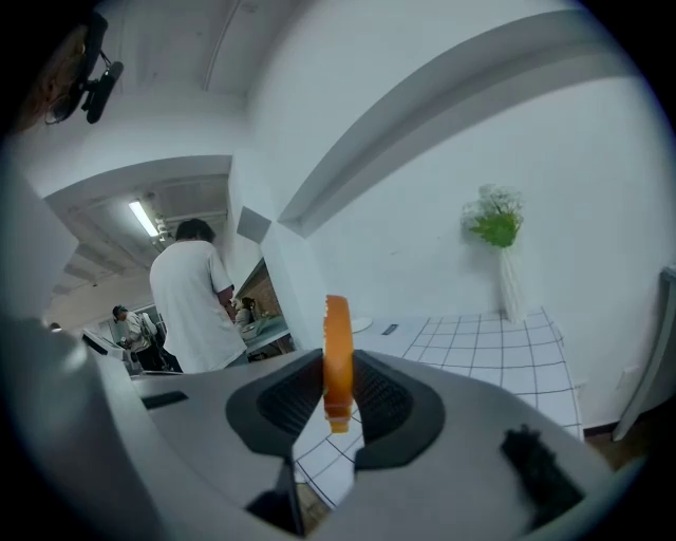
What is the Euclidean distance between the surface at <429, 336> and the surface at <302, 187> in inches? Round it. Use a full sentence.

The distance from the surface at <429, 336> to the surface at <302, 187> is 32 inches.

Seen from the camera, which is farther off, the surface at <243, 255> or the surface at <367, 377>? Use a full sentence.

Ranking the surface at <243, 255> and the surface at <367, 377> by depth, the farther comes out as the surface at <243, 255>.

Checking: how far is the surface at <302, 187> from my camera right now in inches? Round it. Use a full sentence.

From the lens, the surface at <302, 187> is about 28 inches away.

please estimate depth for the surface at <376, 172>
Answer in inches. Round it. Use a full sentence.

The surface at <376, 172> has a depth from the camera of 23 inches.

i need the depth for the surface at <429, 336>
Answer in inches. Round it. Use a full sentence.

The surface at <429, 336> appears at a camera distance of 18 inches.

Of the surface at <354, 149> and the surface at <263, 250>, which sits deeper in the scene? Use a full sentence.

Of the surface at <354, 149> and the surface at <263, 250>, the camera is farther from the surface at <263, 250>.

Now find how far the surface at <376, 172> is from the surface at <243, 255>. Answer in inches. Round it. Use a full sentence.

The distance of the surface at <243, 255> from the surface at <376, 172> is about 89 inches.

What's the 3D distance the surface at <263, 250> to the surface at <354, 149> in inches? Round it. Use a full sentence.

Going straight from the surface at <263, 250> to the surface at <354, 149> covers 40 inches.

